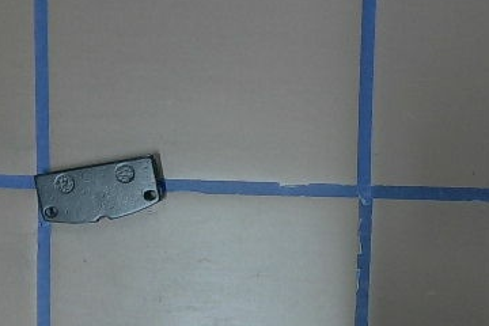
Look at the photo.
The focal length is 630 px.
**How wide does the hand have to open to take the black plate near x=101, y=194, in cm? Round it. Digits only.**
4

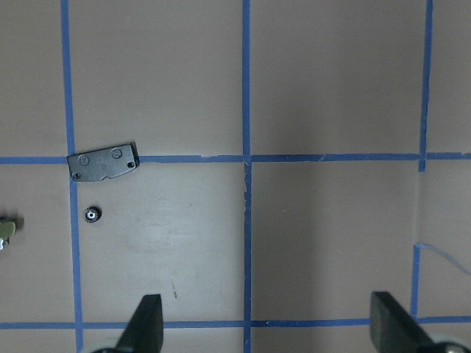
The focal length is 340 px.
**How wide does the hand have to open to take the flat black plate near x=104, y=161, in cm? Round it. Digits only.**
4

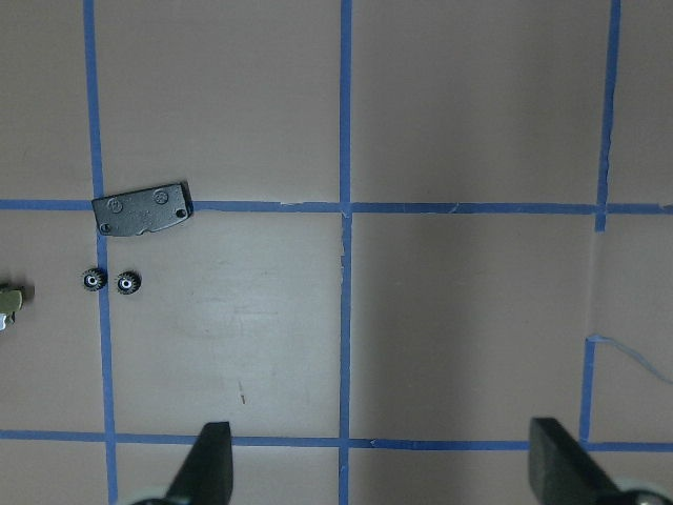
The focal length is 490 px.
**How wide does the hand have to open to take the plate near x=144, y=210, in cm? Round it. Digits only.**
4

